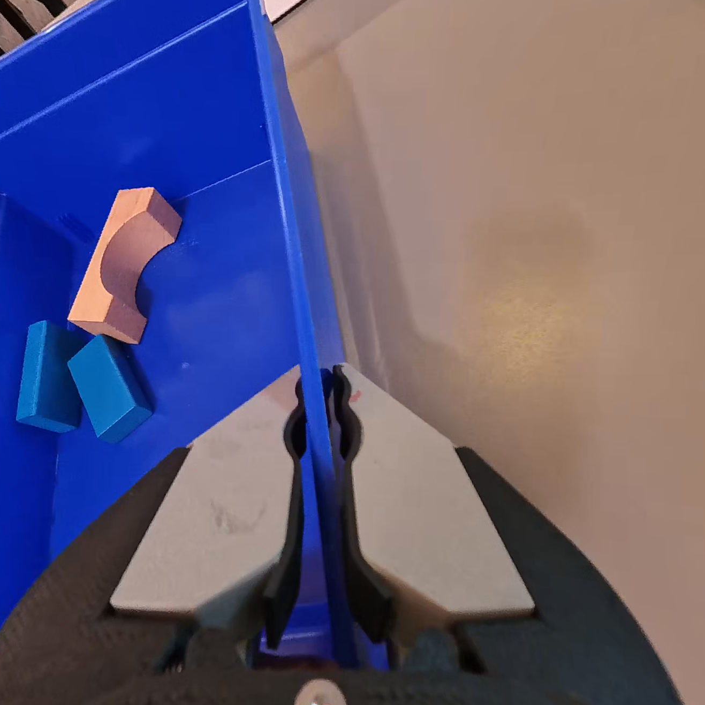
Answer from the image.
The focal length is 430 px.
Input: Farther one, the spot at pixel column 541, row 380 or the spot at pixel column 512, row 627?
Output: spot at pixel column 541, row 380
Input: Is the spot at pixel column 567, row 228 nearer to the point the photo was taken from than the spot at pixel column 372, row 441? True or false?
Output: False.
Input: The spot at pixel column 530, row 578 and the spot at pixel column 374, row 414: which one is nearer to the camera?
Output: spot at pixel column 530, row 578
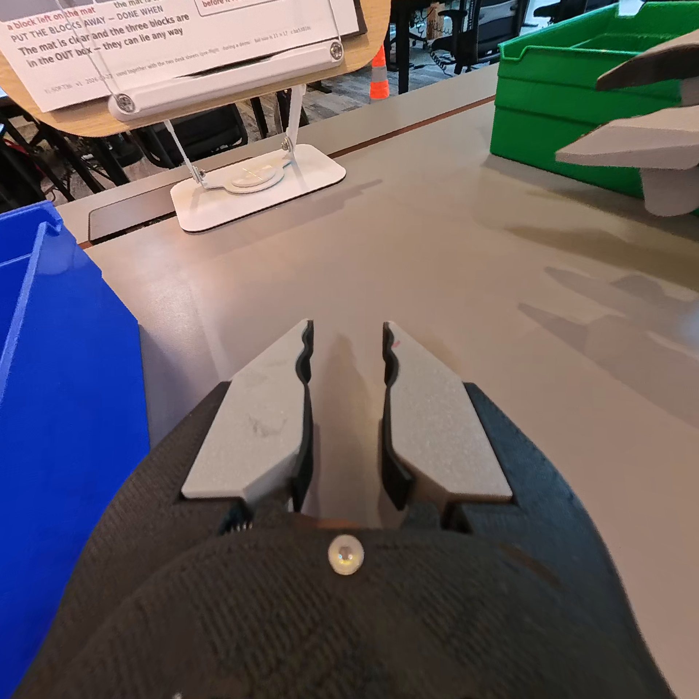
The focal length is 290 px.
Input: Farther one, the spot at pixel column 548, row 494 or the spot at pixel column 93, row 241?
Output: spot at pixel column 93, row 241
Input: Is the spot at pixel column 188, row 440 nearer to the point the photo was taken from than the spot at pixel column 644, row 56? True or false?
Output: True.
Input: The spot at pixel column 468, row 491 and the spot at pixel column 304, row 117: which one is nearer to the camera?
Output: spot at pixel column 468, row 491
